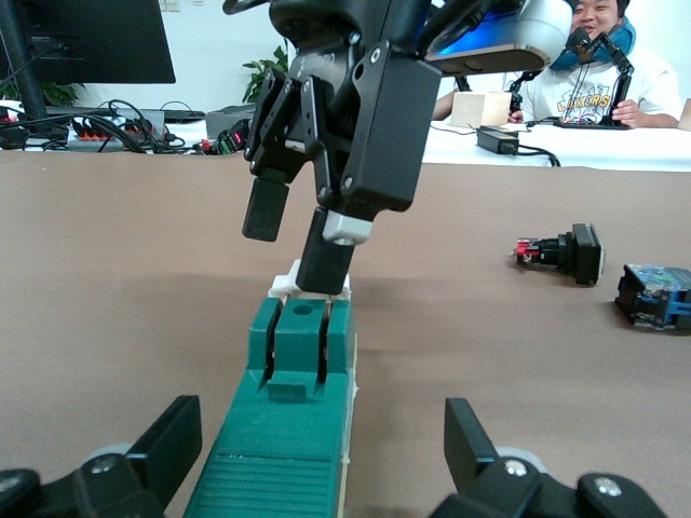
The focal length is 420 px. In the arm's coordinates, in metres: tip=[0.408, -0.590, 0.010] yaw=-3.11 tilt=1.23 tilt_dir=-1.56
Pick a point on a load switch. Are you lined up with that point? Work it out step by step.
Load switch: pixel (283, 448)
Going straight down, the gripper lands at: (322, 421)
Offset right in the image: about -0.012 m
Offset up in the image: about -0.025 m
Image right, in the arm's axes = (cos(yaw), sin(yaw)) = (cos(-3.11), sin(-3.11)) = (-1.000, -0.032)
Image up, in the arm's axes = (-sin(yaw), cos(yaw)) = (0.032, -1.000)
Move = offset right * image right + offset up * image up = -0.012 * (-1.000, -0.032) + (-0.025) * (0.032, -1.000) = (0.011, 0.025) m
Goal = tip + move = (0.408, -0.590) + (0.011, 0.025) = (0.419, -0.565) m
Distance to move = sqrt(0.011^2 + 0.025^2) = 0.027 m
Lined up (within 0.02 m)? 0.027 >= 0.02, so no
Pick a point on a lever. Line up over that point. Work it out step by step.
Lever: pixel (289, 285)
Going straight down, the gripper lands at: (322, 421)
Offset right in the image: about -0.018 m
Offset up in the image: about 0.054 m
Image right, in the arm's axes = (cos(yaw), sin(yaw)) = (cos(-3.11), sin(-3.11)) = (-1.000, -0.032)
Image up, in the arm's axes = (-sin(yaw), cos(yaw)) = (0.032, -1.000)
Move = offset right * image right + offset up * image up = -0.018 * (-1.000, -0.032) + 0.054 * (0.032, -1.000) = (0.020, -0.053) m
Goal = tip + move = (0.408, -0.590) + (0.020, -0.053) = (0.428, -0.643) m
Distance to move = sqrt(0.020^2 + (-0.053)^2) = 0.057 m
Already lined up (within 0.02 m)? 0.057 >= 0.02, so no
